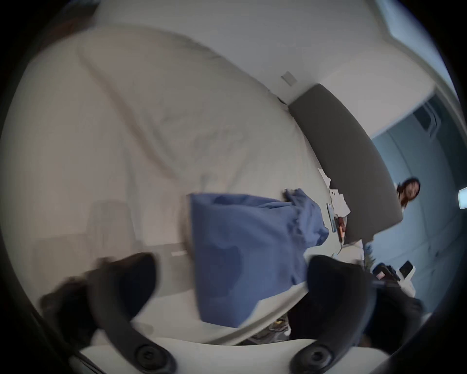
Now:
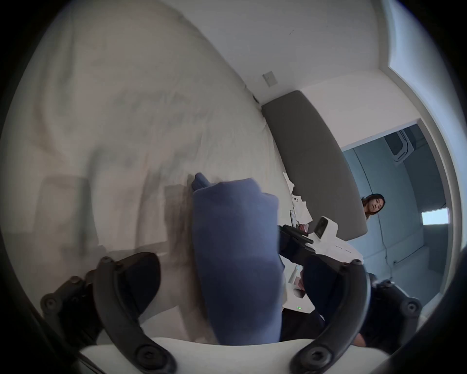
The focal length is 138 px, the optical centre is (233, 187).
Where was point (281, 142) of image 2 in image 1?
[313, 139]
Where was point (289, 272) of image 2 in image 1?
hidden
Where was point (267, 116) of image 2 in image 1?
[296, 116]
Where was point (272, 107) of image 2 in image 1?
[298, 106]
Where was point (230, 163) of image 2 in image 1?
[269, 170]
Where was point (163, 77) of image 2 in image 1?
[215, 122]
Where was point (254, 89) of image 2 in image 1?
[278, 92]
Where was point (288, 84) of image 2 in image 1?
[307, 80]
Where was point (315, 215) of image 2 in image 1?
[352, 207]
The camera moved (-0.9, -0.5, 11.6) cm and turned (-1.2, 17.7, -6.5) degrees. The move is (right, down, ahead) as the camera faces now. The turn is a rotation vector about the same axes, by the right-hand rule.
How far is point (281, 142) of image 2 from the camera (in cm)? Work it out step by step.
Match in image 1: (313, 139)
Lens distortion: too large to triangulate
Depth ≈ 111.9 cm
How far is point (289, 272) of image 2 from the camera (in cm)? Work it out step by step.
Match in image 1: hidden, so can't triangulate
Depth ≈ 38.6 cm
